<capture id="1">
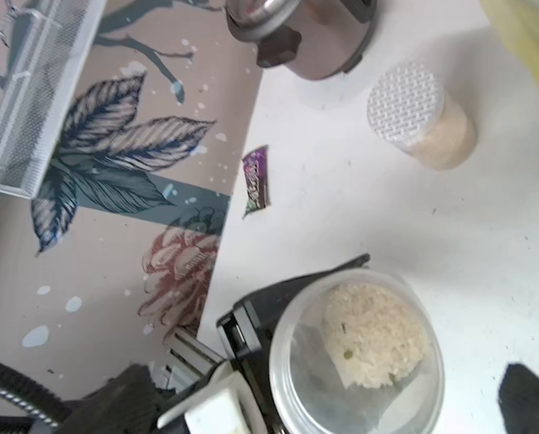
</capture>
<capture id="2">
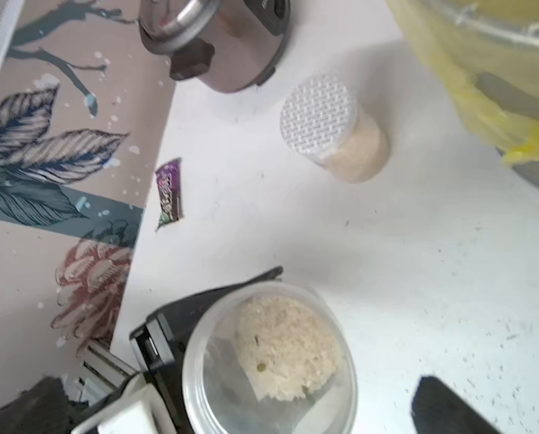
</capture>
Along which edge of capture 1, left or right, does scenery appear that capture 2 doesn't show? left
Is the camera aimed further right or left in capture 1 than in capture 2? left
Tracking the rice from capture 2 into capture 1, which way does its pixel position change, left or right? right
